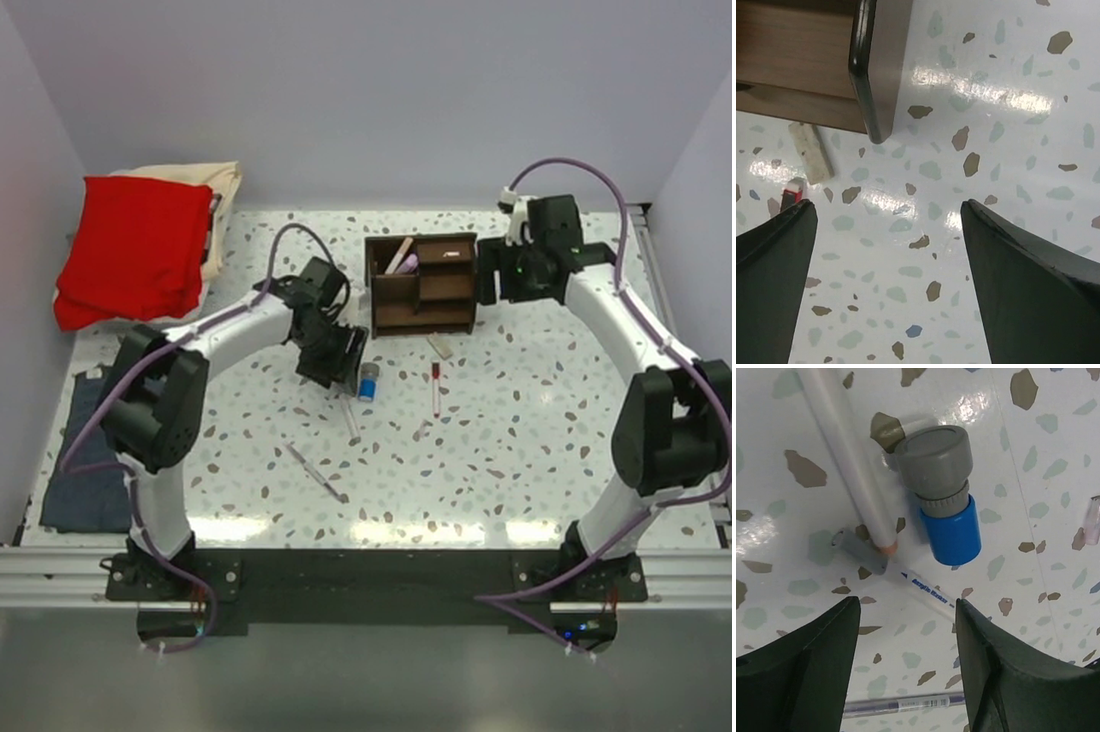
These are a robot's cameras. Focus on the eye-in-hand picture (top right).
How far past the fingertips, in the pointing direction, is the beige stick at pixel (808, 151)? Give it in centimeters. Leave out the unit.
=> 10.5
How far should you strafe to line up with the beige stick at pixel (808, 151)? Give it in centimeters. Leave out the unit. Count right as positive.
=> -6.7
